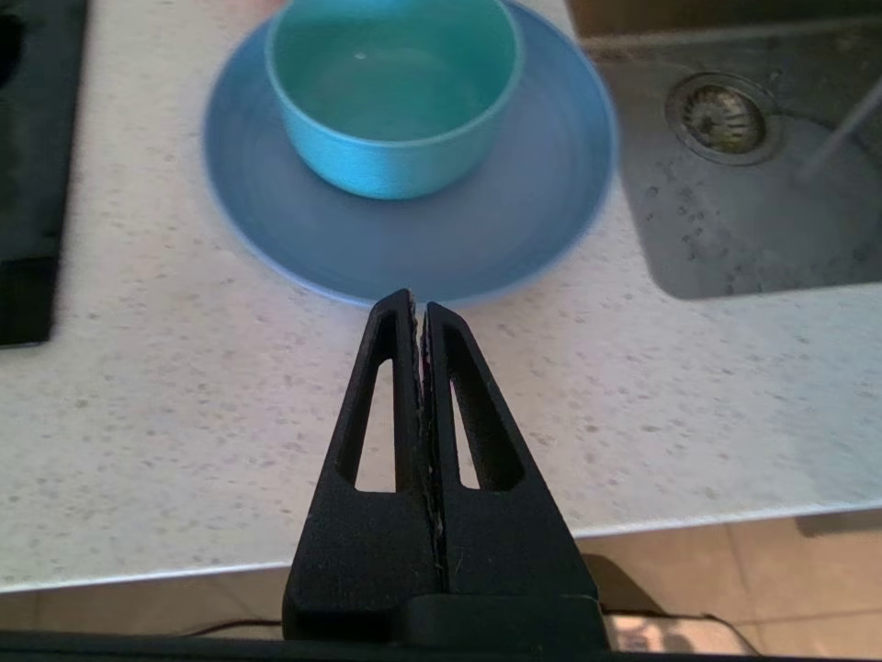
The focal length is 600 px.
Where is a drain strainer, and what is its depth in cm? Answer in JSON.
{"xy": [722, 111], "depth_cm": 33.6}
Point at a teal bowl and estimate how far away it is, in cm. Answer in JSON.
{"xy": [391, 70], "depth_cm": 32.4}
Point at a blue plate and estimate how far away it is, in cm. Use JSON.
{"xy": [457, 245], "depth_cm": 29.2}
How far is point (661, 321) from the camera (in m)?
0.296
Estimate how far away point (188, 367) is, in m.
0.281
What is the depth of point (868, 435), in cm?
26.3
